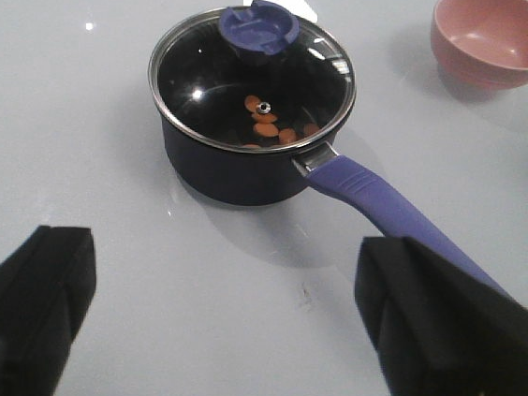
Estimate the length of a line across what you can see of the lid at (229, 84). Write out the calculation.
True size ≈ 17.0 cm
Edge pixels: (155, 101), (348, 58)
Apparent size = √((348 - 155)² + (101 - 58)²) = 198 px
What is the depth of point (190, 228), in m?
0.401
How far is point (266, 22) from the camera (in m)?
0.355
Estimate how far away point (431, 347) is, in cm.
7.9
